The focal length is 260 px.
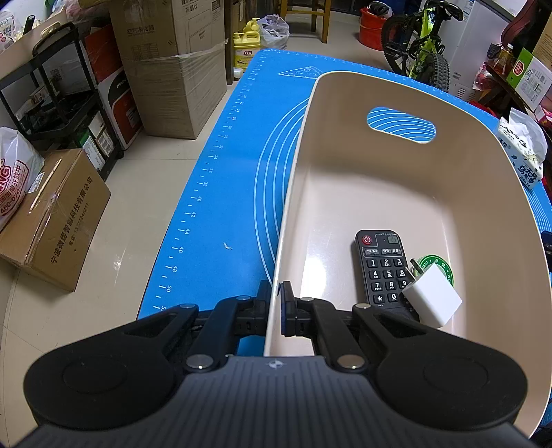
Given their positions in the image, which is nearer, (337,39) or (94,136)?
(94,136)

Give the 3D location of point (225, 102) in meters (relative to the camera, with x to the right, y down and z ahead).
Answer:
(-0.231, -0.555, 1.050)

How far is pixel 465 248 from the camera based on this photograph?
0.222m

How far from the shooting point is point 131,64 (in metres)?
0.643

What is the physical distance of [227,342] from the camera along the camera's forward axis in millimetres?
72

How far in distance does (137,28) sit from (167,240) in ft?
2.435

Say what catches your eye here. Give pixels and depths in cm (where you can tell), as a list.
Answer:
- bicycle [421,45]: 68.5 cm
- beige bin [344,193]: 27.0 cm
- black shelf [58,103]
- white plug adapter [432,301]: 17.1 cm
- black remote [381,265]: 21.2 cm
- table stand cardboard boxes [172,69]: 66.3 cm

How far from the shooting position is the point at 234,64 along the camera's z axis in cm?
114.5

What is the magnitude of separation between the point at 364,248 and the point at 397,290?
0.048 meters

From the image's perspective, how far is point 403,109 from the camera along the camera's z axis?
0.215m

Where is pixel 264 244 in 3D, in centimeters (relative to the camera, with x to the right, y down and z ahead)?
(-1.1, 1.8, 23.8)

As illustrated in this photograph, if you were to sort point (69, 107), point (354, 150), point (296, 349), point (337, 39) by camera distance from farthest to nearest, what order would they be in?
1. point (337, 39)
2. point (69, 107)
3. point (354, 150)
4. point (296, 349)

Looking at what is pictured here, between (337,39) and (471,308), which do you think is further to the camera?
(337,39)

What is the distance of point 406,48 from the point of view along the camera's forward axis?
74.5cm

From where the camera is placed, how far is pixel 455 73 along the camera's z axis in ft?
3.221

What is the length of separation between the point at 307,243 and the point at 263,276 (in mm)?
51

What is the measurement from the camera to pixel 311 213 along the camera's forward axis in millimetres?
253

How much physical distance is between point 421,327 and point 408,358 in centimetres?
1.8
